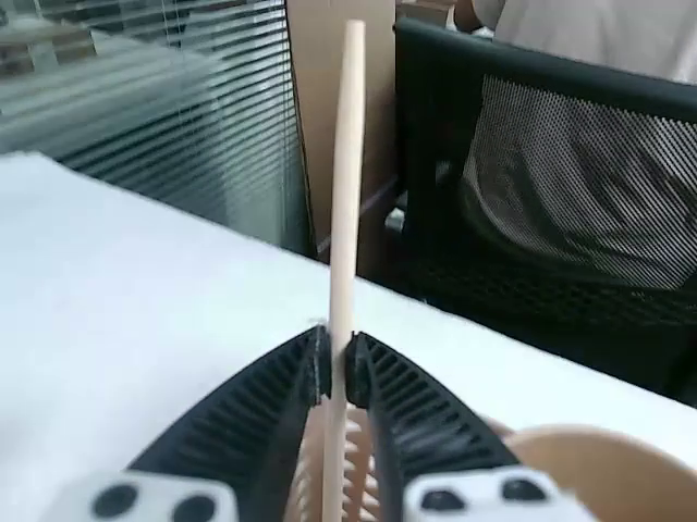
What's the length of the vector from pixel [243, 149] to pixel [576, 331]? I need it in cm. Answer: Straight line: 71.0cm.
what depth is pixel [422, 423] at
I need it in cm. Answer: That's 9.4cm.
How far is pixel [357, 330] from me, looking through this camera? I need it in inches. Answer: It's roughly 16.4in from the lens.
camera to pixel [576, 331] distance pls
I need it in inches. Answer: About 28.7in from the camera.
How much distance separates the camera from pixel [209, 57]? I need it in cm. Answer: I'd say 89.4cm.
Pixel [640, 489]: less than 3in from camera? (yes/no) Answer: No.
